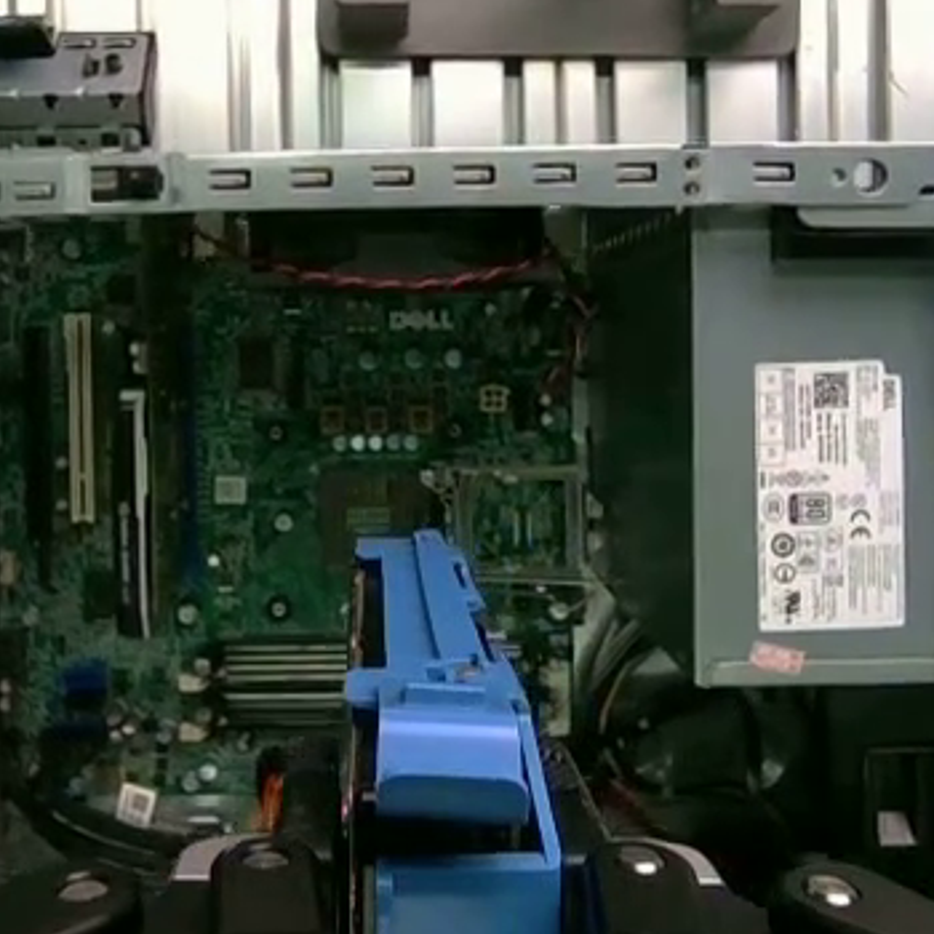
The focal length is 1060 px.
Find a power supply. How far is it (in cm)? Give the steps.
Location: (823, 446)
Endpoints: (803, 677), (809, 232)
Size in the image = sqrt((809 - 803)^2 + (677 - 232)^2) = 445 px
Real size ≈ 12.8 cm
Depth = focal length * real size / size in the image = 1060 * 12.8 / 445 = 30.5 cm
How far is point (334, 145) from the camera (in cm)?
45.6
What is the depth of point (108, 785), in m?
0.44
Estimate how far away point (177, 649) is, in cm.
44.8
